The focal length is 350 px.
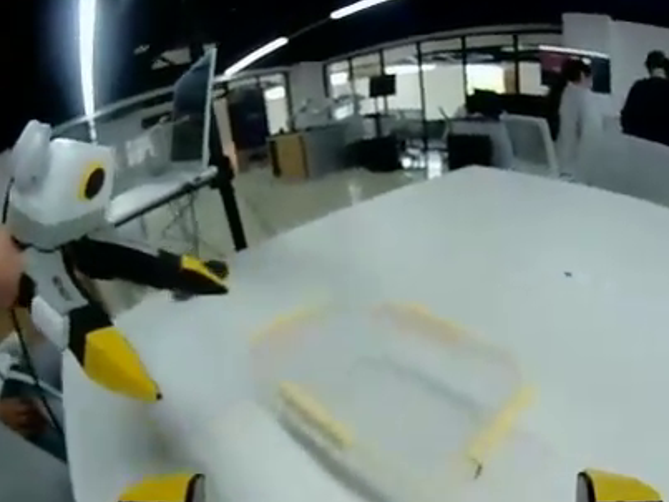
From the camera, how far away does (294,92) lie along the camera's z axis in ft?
18.82

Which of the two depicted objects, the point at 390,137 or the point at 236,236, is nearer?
the point at 236,236

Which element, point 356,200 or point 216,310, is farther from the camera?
point 356,200

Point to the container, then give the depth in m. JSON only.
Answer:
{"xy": [399, 384], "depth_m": 0.277}

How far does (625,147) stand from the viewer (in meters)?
0.90

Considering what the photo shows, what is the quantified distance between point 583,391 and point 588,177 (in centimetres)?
116.8

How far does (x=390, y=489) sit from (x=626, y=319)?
12.42 inches

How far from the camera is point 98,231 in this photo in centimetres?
23.4

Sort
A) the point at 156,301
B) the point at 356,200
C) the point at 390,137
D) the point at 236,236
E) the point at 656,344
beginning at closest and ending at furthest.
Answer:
the point at 656,344, the point at 156,301, the point at 236,236, the point at 356,200, the point at 390,137

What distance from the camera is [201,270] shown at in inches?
11.42

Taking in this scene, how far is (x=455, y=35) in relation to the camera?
4461 mm

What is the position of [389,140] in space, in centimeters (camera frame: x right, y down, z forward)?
(71.2, -155.6, 469.8)

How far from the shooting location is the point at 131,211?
57.8cm

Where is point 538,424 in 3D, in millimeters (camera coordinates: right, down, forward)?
(150, 126, 205)

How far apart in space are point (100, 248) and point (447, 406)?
0.987ft

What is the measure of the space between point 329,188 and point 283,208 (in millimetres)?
746

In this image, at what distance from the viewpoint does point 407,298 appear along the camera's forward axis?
1.311 feet

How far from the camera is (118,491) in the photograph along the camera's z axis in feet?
0.67
